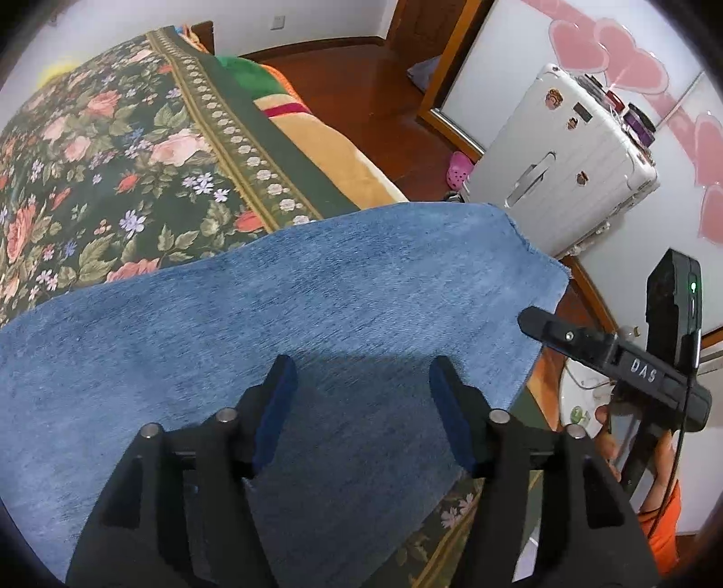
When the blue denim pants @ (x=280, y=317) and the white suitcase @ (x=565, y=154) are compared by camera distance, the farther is the white suitcase.
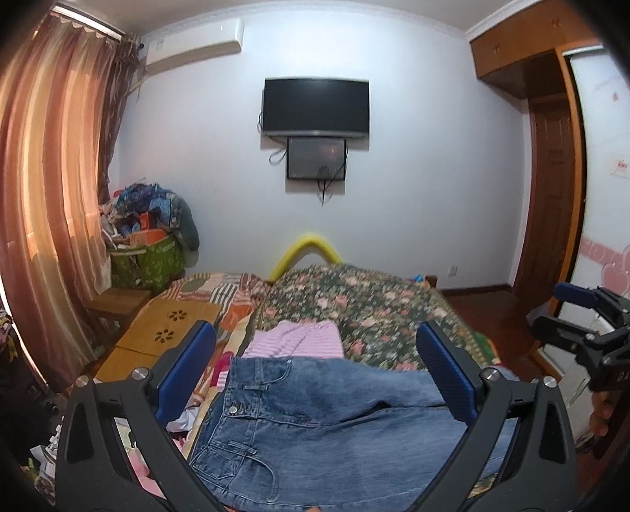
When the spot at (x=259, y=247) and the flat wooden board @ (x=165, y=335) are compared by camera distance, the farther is the spot at (x=259, y=247).
